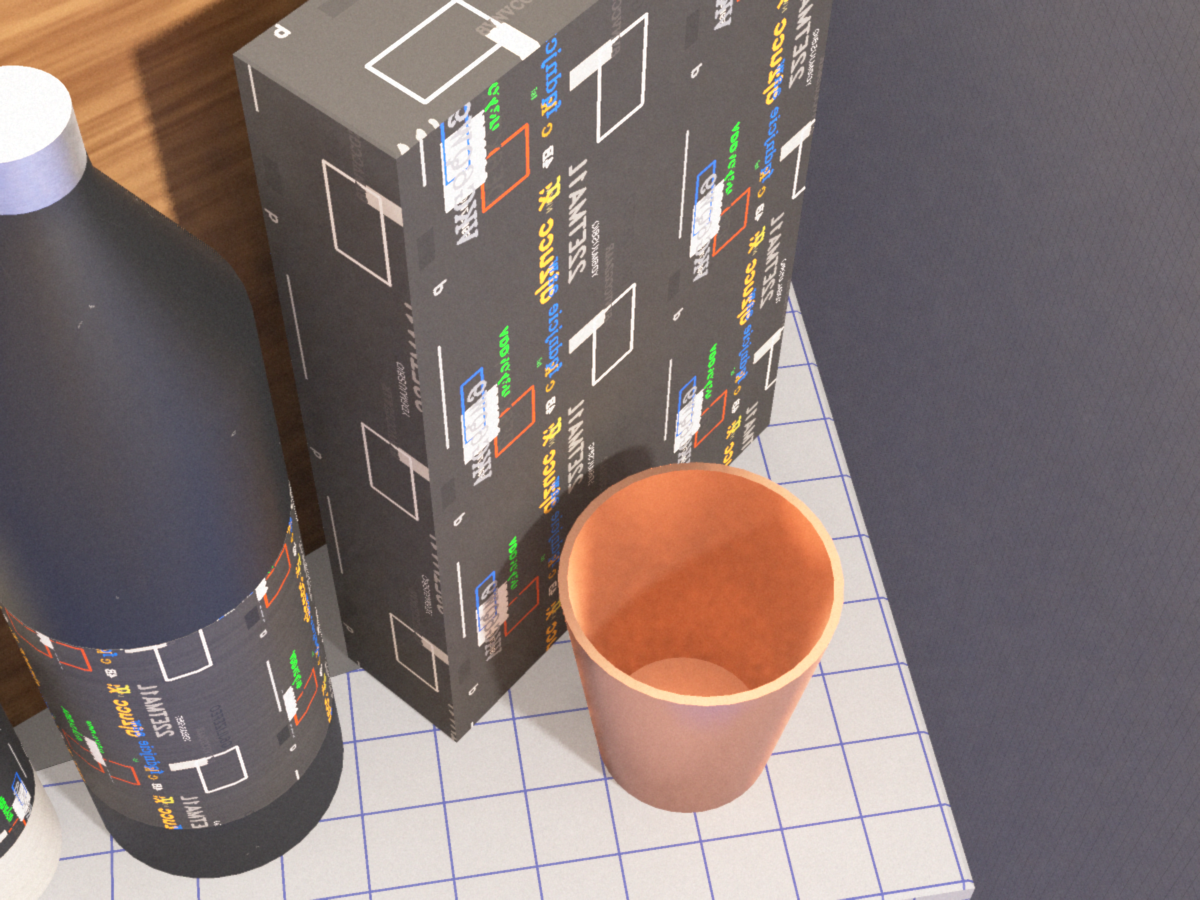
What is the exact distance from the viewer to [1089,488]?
0.985 metres

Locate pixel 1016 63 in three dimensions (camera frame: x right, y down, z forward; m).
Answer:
(0.228, -0.211, 1.013)

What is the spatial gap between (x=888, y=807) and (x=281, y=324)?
26.7 centimetres

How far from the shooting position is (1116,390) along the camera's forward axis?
932 mm

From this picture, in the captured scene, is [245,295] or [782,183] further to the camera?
[782,183]

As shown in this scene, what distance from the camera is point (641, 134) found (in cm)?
51.4

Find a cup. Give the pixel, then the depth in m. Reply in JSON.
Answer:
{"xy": [696, 625], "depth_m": 0.662}

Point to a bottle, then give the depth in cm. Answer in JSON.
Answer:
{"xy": [150, 515], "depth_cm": 45.8}

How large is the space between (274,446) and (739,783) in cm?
22.1

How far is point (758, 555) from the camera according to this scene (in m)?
0.624

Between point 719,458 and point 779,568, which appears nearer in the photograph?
point 779,568

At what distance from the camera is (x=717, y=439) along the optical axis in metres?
0.703

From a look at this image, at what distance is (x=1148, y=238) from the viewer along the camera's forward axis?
2.856ft

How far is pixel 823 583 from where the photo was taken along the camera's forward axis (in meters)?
0.591

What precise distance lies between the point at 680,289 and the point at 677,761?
0.152 m

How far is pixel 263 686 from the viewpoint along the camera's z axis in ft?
1.803

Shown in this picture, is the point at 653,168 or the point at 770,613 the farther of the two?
the point at 770,613

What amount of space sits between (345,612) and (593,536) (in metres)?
0.103

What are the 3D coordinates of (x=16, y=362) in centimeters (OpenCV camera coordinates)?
(-13.4, -2.0, 42.5)
